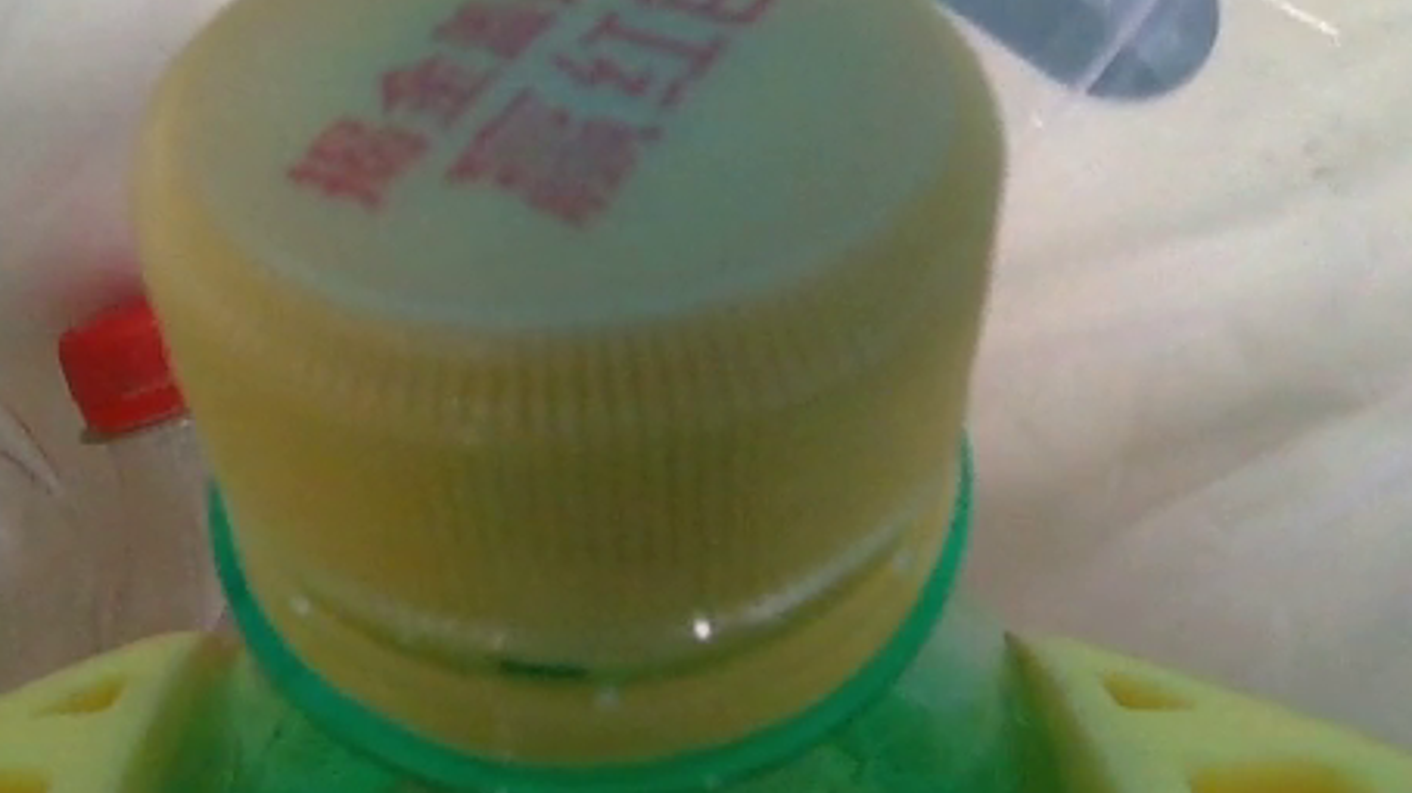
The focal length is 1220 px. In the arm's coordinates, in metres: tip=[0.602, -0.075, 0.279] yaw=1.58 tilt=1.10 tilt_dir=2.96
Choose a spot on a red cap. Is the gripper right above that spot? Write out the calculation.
Red cap: pixel (113, 352)
Spot straight below the gripper: (616, 710)
Error right in the picture: about -0.049 m
Error up in the picture: about 0.074 m
Picture right, in the arm's axes = (cos(yaw), sin(yaw)) = (cos(1.58), sin(1.58)) = (-0.009, 1.000)
Picture up, in the arm's axes = (-sin(yaw), cos(yaw)) = (-1.000, -0.009)
Move = error right * picture right + error up * picture up = -0.049 * (-0.009, 1.000) + 0.074 * (-1.000, -0.009) = (-0.074, -0.050) m
Target = tip + move = (0.602, -0.075) + (-0.074, -0.050) = (0.528, -0.125) m
Distance to move = sqrt((-0.074)^2 + (-0.050)^2) = 0.089 m
Lined up (within 0.02 m)? 0.089 >= 0.02, so no
